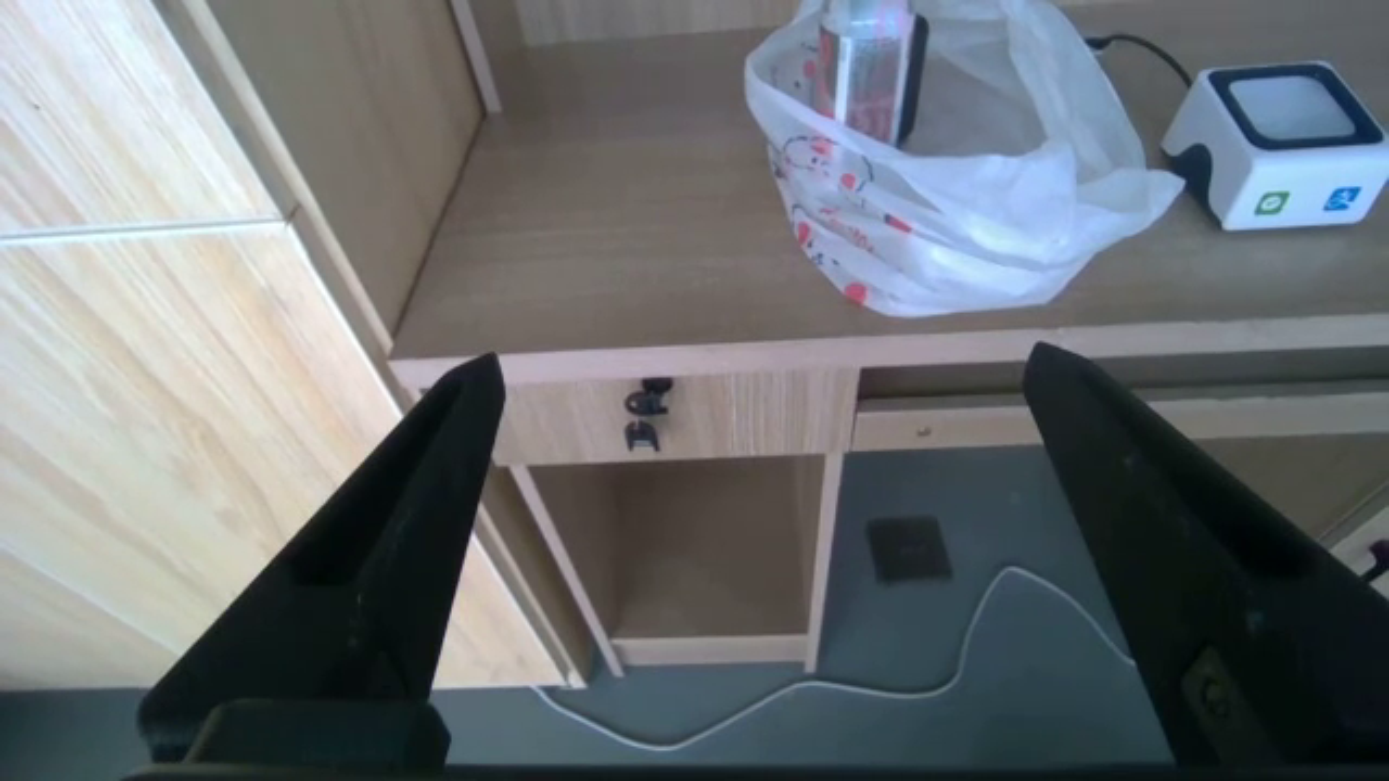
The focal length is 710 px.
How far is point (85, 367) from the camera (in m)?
0.45
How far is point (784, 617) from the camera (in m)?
0.89
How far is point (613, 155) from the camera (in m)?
0.58
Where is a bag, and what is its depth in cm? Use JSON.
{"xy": [953, 185], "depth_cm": 37.5}
